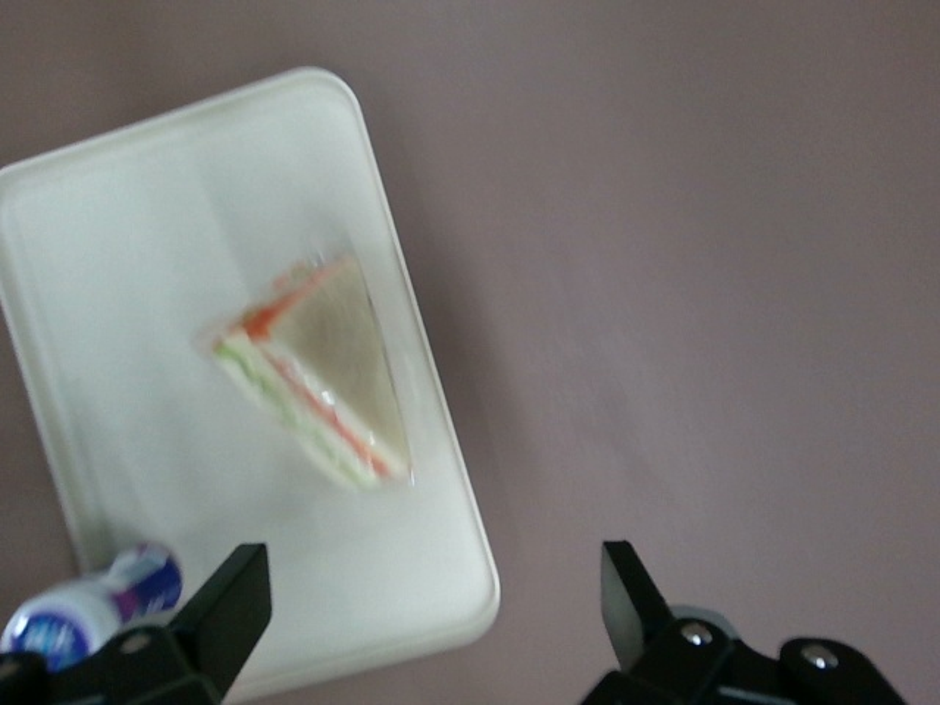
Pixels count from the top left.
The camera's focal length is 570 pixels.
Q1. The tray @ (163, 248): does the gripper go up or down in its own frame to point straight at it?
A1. Up

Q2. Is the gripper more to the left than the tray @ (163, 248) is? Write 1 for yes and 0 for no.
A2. 0

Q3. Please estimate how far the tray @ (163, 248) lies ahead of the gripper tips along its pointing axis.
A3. Approximately 23.5 centimetres

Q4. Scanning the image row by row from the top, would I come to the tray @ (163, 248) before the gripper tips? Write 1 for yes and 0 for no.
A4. 1

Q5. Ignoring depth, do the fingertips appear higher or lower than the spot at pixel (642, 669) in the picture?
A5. Higher

